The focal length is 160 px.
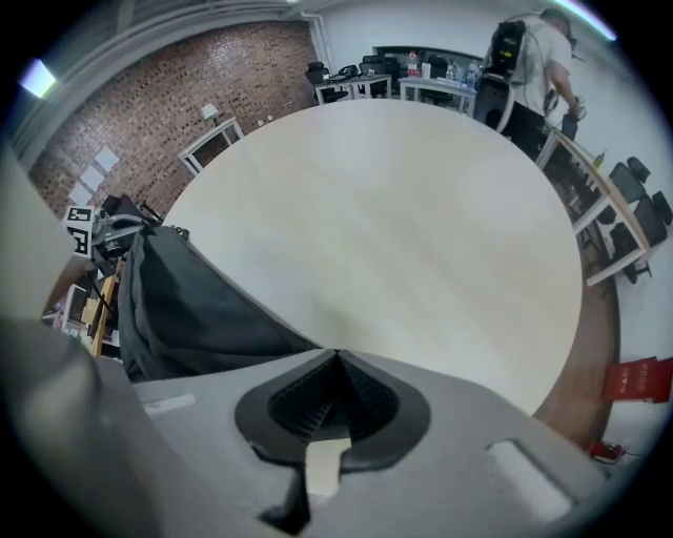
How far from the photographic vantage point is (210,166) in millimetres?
396

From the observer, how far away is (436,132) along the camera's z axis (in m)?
0.31
